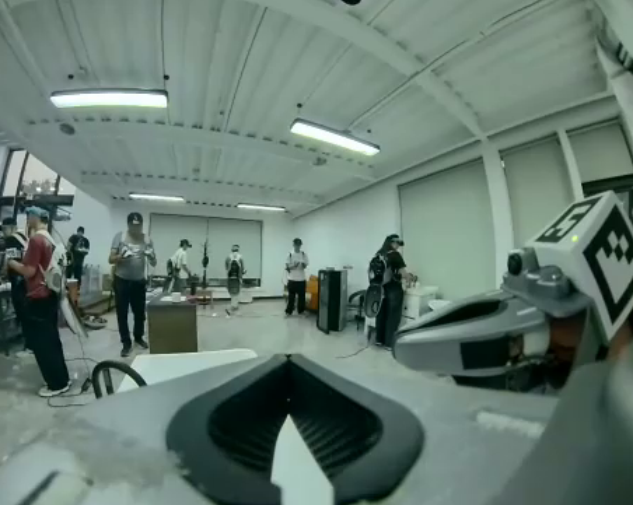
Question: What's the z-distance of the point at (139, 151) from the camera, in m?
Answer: 2.340 metres, roughly.

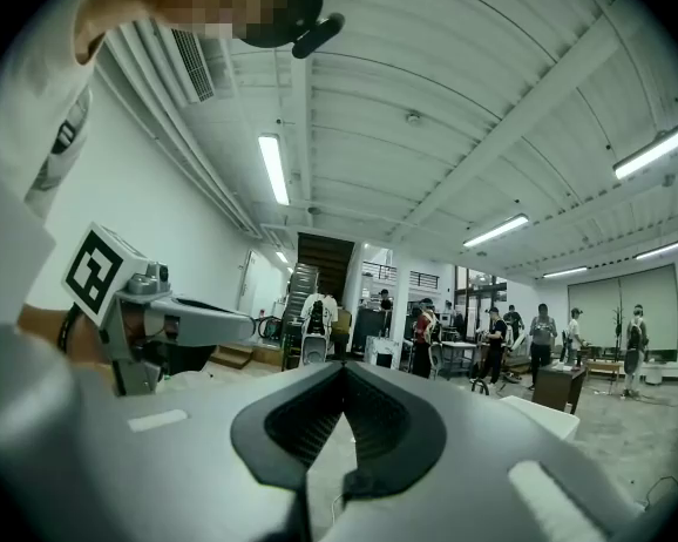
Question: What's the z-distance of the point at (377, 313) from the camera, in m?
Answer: 3.474 metres, roughly.

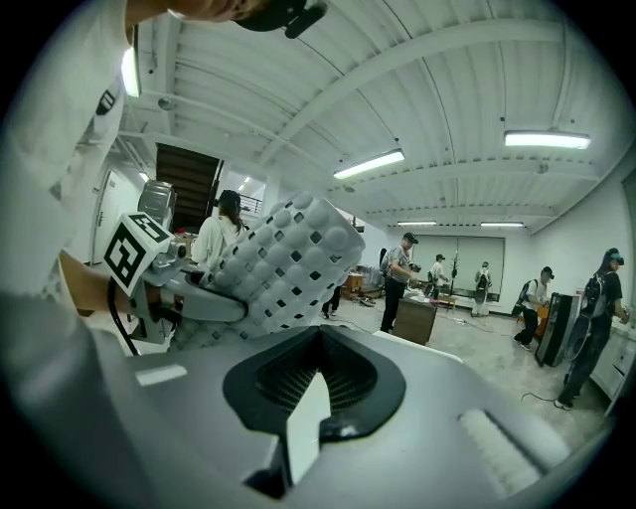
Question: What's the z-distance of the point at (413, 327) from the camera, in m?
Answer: 1.583 metres, roughly.

